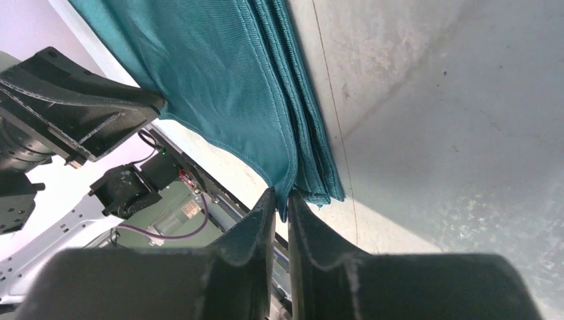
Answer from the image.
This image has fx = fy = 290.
[request] Estimate depth: the spot at (545, 193). [millimeters]
[reply] Its depth is about 61 mm.
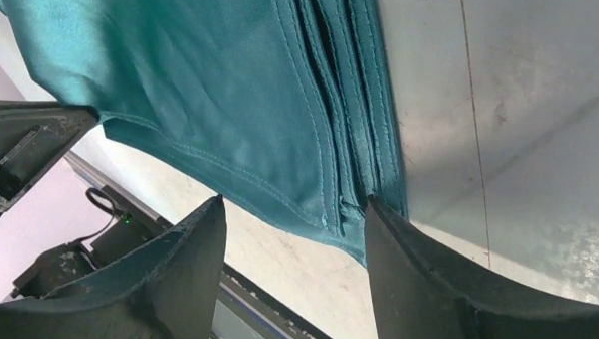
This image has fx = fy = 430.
[request] Estimate depth: the spot at (115, 148). [millimeters]
[reply] Its depth is about 406 mm.
